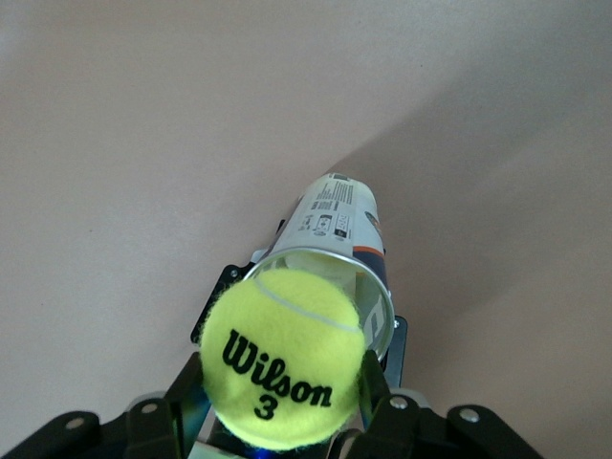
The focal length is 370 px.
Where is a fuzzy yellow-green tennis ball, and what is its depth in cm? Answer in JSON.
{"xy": [283, 343], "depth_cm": 12.4}
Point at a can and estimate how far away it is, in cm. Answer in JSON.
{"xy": [330, 238], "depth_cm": 18.4}
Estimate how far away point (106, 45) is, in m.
0.339
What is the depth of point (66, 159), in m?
0.380
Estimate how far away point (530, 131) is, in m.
0.323
